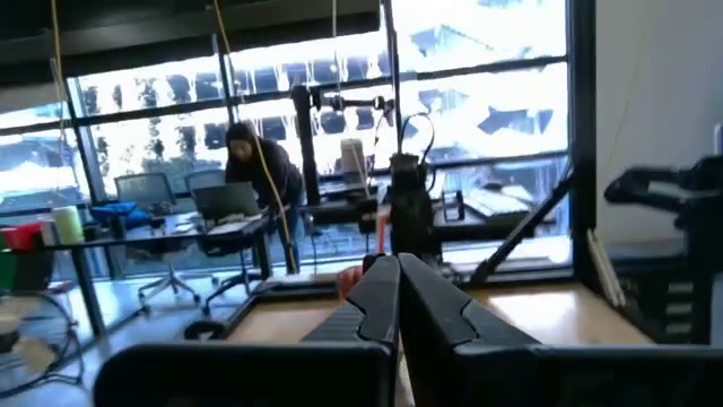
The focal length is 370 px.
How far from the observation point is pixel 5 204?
3.152 meters

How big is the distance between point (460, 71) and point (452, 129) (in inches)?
18.17

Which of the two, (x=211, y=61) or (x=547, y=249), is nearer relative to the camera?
(x=547, y=249)

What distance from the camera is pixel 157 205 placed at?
8.747ft

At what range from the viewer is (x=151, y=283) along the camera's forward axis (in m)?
2.889

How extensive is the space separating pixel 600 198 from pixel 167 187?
3.042 metres

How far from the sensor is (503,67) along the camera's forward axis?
2.923m

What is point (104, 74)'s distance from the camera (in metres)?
3.069

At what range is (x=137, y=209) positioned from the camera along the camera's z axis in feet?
7.603

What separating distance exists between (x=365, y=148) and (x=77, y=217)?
5.265ft

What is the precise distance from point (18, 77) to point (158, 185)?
1.434 metres

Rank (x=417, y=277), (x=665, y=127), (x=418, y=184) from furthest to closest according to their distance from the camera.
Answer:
1. (x=665, y=127)
2. (x=418, y=184)
3. (x=417, y=277)

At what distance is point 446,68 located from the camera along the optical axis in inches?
116.12

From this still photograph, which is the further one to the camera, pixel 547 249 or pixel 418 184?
pixel 547 249

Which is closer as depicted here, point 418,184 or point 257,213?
point 418,184

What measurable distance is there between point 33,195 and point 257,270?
7.140 ft

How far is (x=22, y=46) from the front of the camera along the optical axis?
290.8 centimetres

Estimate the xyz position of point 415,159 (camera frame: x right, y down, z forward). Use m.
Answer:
(0.095, -0.089, 0.693)

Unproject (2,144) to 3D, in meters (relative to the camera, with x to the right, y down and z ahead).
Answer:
(-3.089, -0.538, 3.096)

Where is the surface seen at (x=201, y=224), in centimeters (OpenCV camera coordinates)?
(-91.1, 9.5, 203.2)

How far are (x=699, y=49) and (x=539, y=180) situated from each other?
1.271 m

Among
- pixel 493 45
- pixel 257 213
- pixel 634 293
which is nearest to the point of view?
pixel 634 293

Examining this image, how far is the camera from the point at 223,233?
6.071 feet
